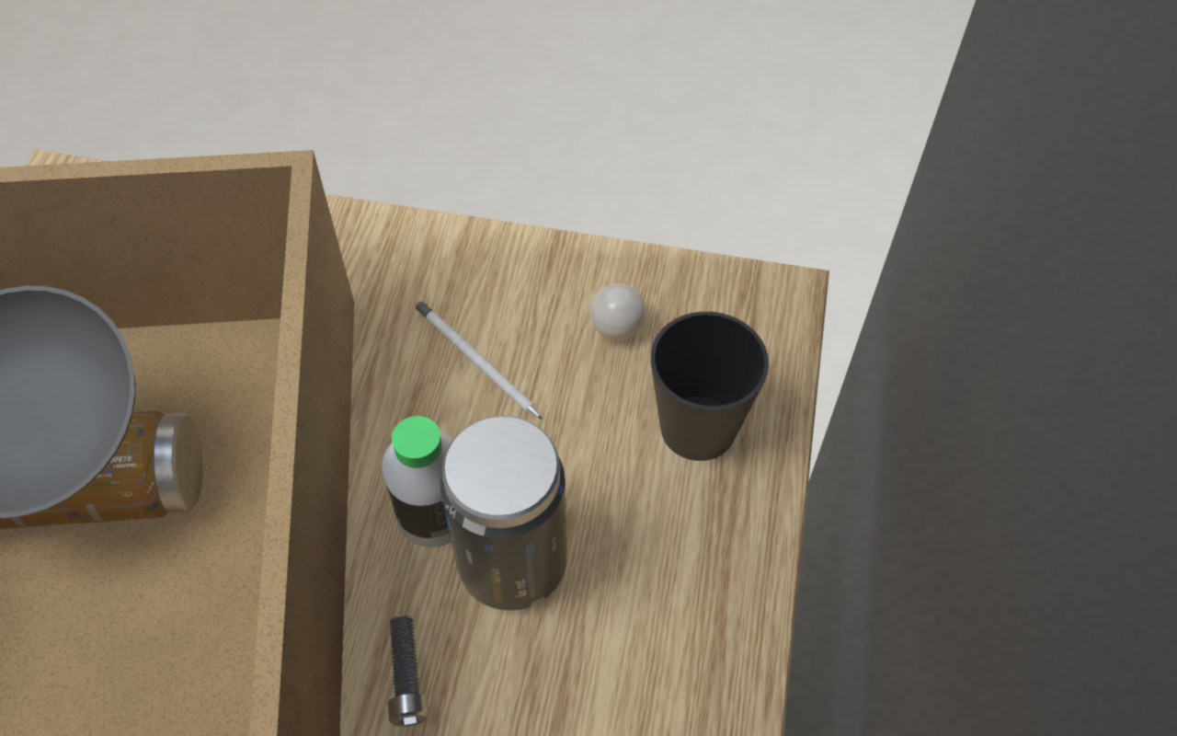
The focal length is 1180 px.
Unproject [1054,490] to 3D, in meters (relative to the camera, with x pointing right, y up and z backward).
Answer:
(0.163, -0.043, -0.412)

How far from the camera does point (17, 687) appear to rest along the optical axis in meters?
0.751

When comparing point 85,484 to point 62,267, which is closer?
point 85,484

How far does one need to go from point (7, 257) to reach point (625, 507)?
0.467 metres

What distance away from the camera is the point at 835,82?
2.307 m

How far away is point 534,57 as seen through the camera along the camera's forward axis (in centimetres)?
234.1

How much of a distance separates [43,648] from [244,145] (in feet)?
5.201

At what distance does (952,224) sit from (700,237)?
141.7cm

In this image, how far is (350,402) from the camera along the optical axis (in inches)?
34.30

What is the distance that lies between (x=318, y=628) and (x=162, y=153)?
67.77 inches

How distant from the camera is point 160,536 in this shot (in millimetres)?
809

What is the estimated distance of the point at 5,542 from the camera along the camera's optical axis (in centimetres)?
80.6

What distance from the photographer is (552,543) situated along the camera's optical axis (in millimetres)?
724

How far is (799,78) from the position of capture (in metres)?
2.312

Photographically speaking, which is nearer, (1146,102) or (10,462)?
(1146,102)

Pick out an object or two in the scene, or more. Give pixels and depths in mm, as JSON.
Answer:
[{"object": "bottle", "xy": [417, 480], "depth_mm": 741}, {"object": "pen", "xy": [477, 359], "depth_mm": 885}]

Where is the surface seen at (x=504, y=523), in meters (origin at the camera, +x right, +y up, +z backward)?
(-0.048, -0.089, -0.676)

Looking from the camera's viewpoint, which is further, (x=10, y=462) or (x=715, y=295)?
(x=715, y=295)
